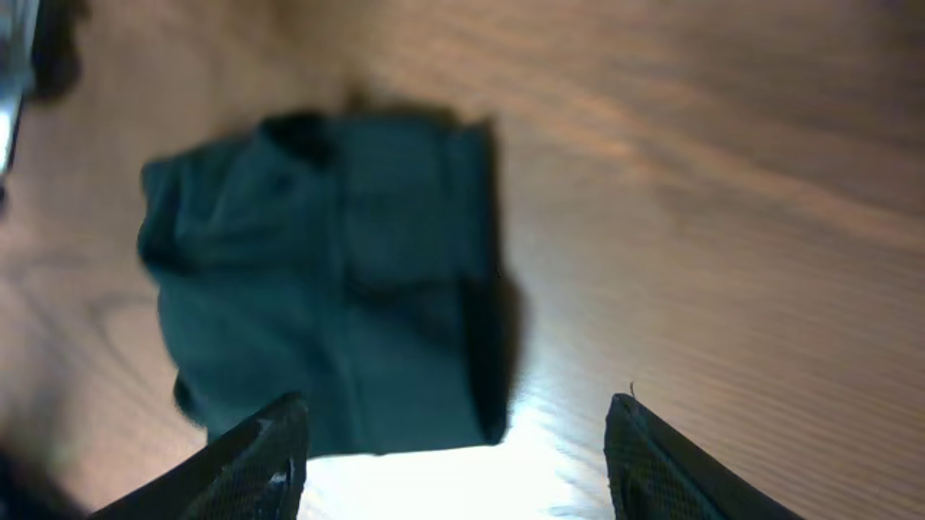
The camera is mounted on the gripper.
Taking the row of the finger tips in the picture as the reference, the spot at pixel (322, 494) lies below it.
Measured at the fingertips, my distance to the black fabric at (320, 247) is 0.179 m.
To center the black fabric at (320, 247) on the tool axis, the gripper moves 0.075 m to the left and 0.029 m down.
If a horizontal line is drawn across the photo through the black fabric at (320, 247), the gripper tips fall below it.
